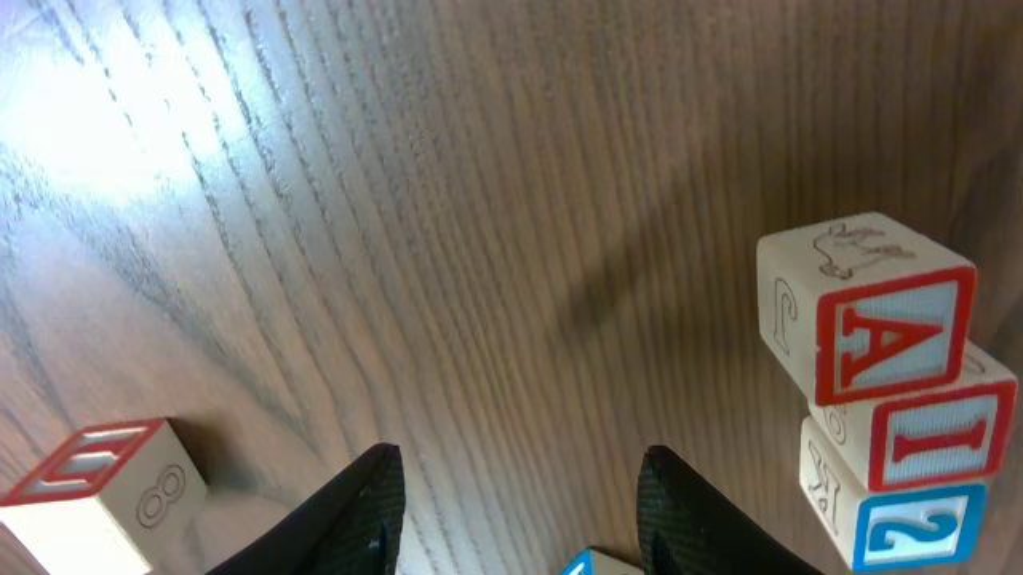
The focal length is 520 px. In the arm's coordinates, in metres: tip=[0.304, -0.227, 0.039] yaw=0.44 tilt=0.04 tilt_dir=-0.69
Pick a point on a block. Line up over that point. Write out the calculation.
Block: pixel (865, 286)
Going straight down, the gripper lands at: (509, 327)
Offset right in the image ≈ 0.069 m
Offset up in the image ≈ 0.028 m
Image right, in the arm's axes = (cos(yaw), sin(yaw)) = (cos(0.44), sin(0.44)) = (0.905, 0.426)
Image up, in the arm's axes = (-sin(yaw), cos(yaw)) = (-0.426, 0.905)
Move = offset right · image right + offset up · image up = 0.069 · (0.905, 0.426) + 0.028 · (-0.426, 0.905) = (0.051, 0.055) m
New position = tip + move = (0.304, -0.227) + (0.051, 0.055) = (0.355, -0.172) m
Distance to move = √(0.051² + 0.055²) = 0.075 m
Lined up to begin with (within 0.02 m)? 0.075 ≥ 0.02, so no
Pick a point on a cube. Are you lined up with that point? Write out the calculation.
Cube: pixel (903, 529)
Going straight down, the gripper lands at: (509, 327)
Offset right in the image ≈ 0.099 m
Offset up in the image ≈ -0.039 m
Image right, in the arm's axes = (cos(yaw), sin(yaw)) = (cos(0.44), sin(0.44)) = (0.905, 0.426)
Image up, in the arm's axes = (-sin(yaw), cos(yaw)) = (-0.426, 0.905)
Move = offset right · image right + offset up · image up = 0.099 · (0.905, 0.426) + (-0.039) · (-0.426, 0.905) = (0.106, 0.007) m
New position = tip + move = (0.304, -0.227) + (0.106, 0.007) = (0.410, -0.220) m
Distance to move = √(0.106² + 0.007²) = 0.106 m
Lined up (within 0.02 m)? 0.106 ≥ 0.02, so no
